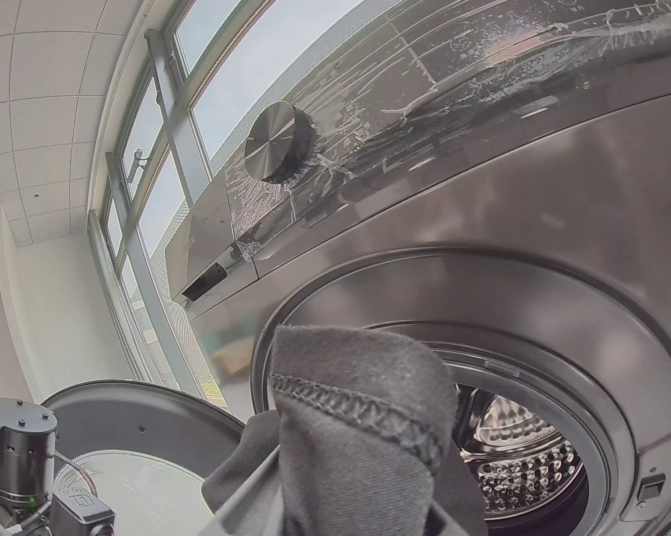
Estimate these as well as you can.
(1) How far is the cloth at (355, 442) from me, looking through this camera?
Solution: About 49 millimeters
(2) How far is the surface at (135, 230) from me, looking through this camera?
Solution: About 2313 millimeters
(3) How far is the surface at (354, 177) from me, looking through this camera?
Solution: About 157 millimeters
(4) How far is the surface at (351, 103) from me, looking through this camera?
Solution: About 150 millimeters
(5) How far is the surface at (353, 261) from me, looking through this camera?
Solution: About 175 millimeters
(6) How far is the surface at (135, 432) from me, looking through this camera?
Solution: About 216 millimeters
